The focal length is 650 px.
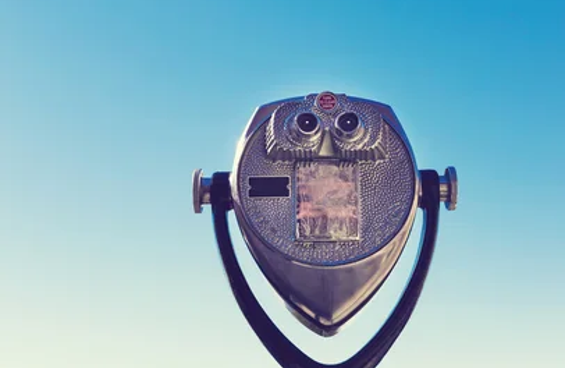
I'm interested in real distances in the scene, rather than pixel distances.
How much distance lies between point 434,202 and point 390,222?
99 mm

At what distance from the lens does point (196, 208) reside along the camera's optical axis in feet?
3.73

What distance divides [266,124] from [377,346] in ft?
1.34

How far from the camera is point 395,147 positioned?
110cm

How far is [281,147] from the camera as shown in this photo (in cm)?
107

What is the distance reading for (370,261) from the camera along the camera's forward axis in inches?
41.9

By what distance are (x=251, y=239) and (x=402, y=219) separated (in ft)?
0.84

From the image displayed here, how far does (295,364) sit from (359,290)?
16 cm

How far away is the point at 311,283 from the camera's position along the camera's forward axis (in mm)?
1070

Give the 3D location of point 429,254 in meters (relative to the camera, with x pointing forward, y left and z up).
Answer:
(1.11, -0.25, -0.12)

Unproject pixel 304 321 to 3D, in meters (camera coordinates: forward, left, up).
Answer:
(1.12, -0.04, -0.23)

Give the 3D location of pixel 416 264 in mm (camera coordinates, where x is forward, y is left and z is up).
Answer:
(1117, -233, -139)

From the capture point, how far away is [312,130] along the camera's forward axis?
3.50 ft

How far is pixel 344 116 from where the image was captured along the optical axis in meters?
1.06

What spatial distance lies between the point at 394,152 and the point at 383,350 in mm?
327

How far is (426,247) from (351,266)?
6.0 inches

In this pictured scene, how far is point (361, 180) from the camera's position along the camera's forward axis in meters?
1.08

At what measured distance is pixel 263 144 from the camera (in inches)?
43.3
